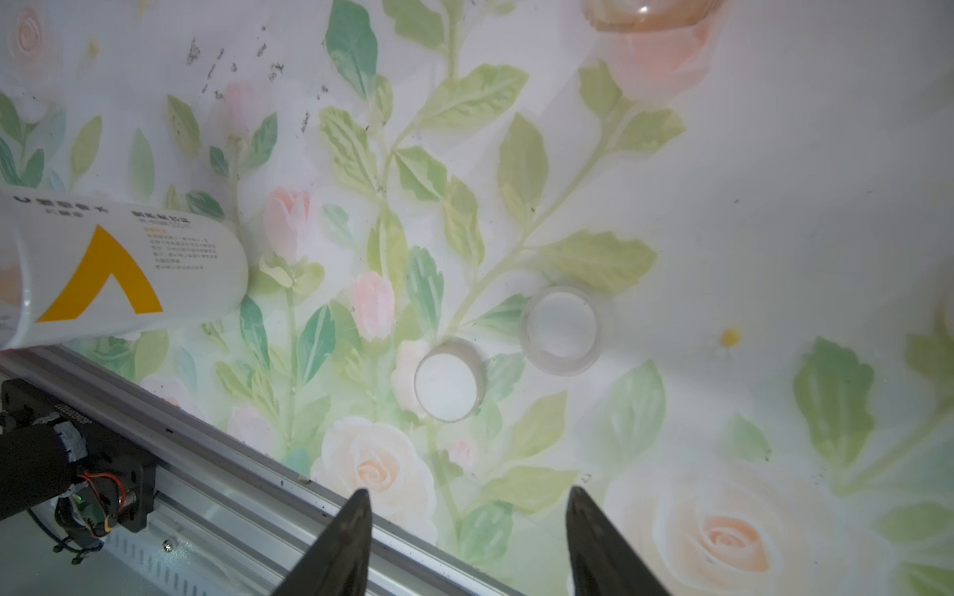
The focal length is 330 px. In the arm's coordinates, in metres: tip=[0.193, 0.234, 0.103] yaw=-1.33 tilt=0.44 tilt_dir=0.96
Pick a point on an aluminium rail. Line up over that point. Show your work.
Aluminium rail: pixel (233, 490)
Where the gripper would land: (521, 386)
Gap right in the image ≈ -0.226 m
Gap up in the image ≈ -0.106 m
Image right, in the arm's axes = (cos(yaw), sin(yaw)) = (cos(-1.33), sin(-1.33)) = (0.238, -0.971)
Image up, in the arm's axes = (-sin(yaw), cos(yaw)) = (0.971, 0.238)
Move = gap right * image right + gap up * image up = -0.226 * (0.238, -0.971) + (-0.106) * (0.971, 0.238) = (-0.157, 0.194) m
Target = tip + move = (0.193, 0.234) + (-0.157, 0.194) = (0.036, 0.428) m
Distance to move = sqrt((-0.157)^2 + 0.194^2) = 0.250 m
Already lined up (within 0.02 m)? 0.250 >= 0.02, so no
